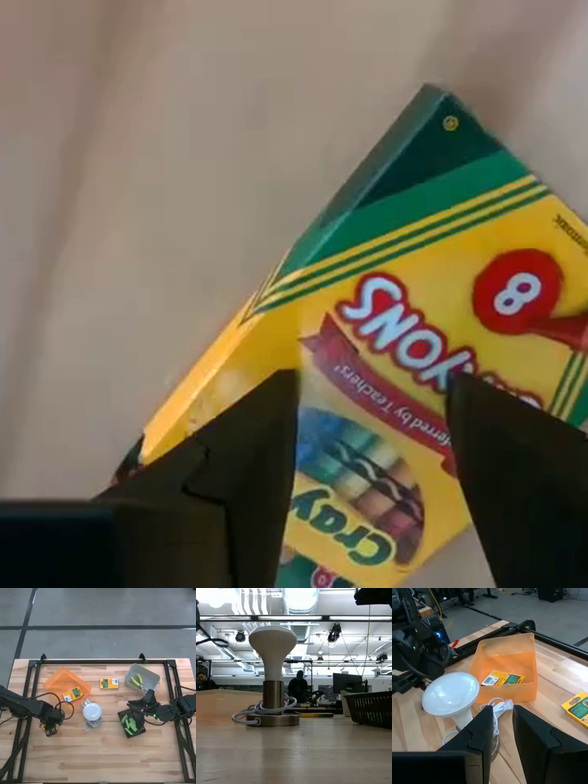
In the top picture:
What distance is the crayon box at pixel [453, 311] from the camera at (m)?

0.094 m.

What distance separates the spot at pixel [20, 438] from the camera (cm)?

11.7 cm.

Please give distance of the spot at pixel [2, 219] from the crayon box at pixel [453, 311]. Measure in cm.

8.3 cm.

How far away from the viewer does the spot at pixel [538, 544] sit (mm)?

68 mm.

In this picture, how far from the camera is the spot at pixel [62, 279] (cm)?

10.2 cm.

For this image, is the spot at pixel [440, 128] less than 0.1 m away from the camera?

Yes.

